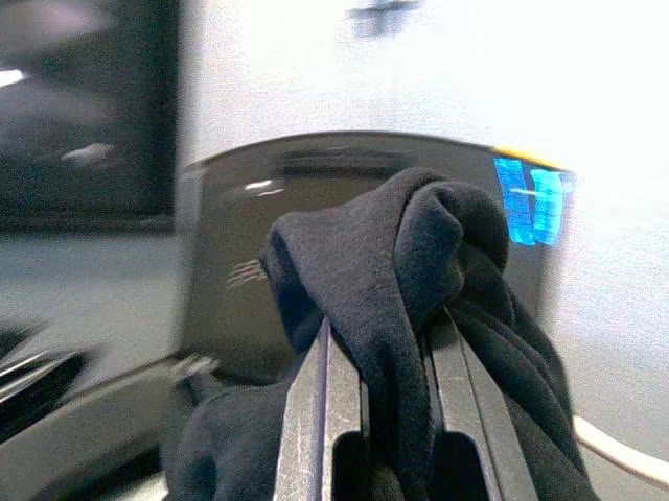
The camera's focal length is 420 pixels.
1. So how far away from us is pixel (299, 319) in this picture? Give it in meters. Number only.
0.108
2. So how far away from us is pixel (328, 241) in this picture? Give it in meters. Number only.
0.098
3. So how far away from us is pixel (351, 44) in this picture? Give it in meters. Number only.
0.605
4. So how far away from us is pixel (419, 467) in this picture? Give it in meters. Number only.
0.072
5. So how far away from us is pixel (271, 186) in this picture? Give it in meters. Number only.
0.454
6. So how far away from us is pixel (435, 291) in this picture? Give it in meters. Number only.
0.085
